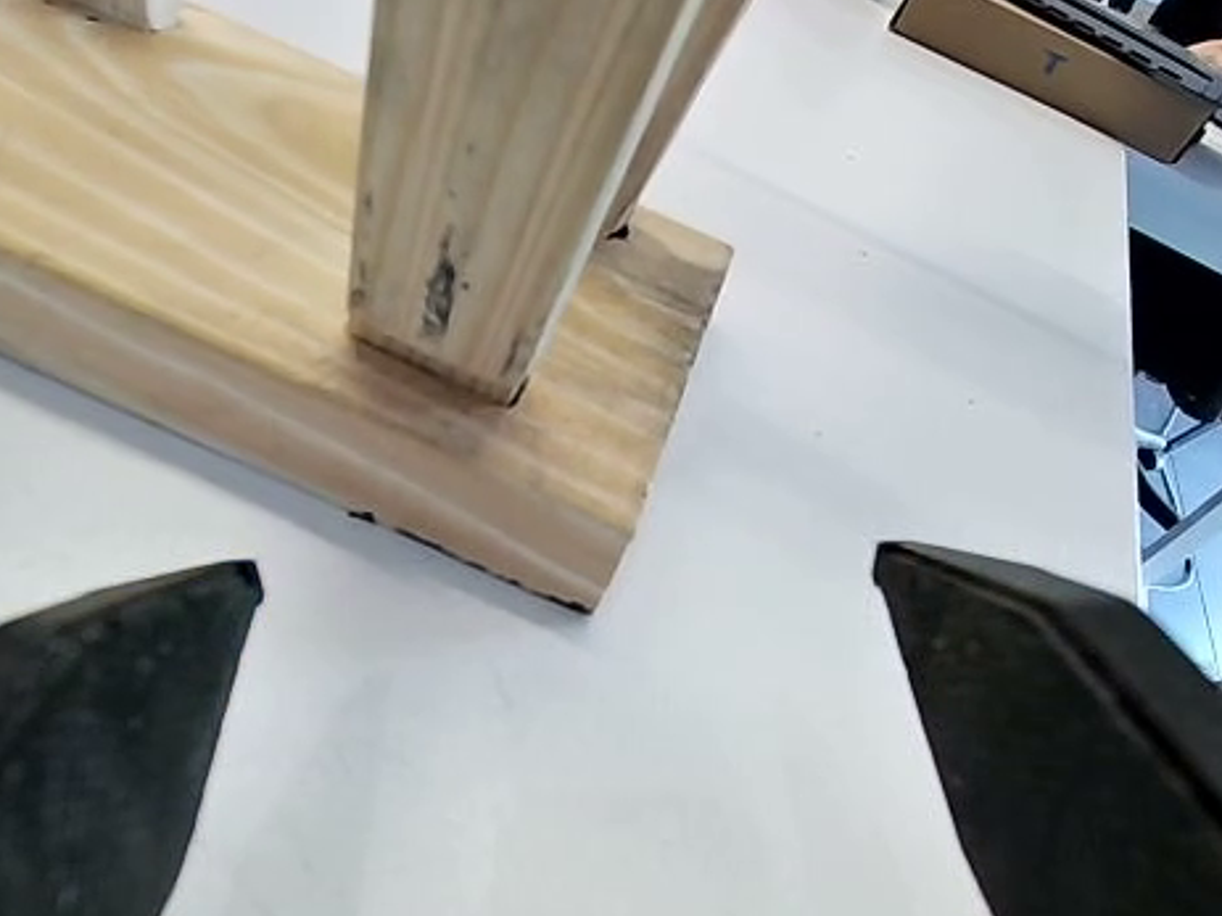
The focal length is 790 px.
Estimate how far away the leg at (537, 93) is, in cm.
11.0
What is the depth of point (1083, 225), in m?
0.43
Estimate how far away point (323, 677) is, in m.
0.14
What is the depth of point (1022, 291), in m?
0.34
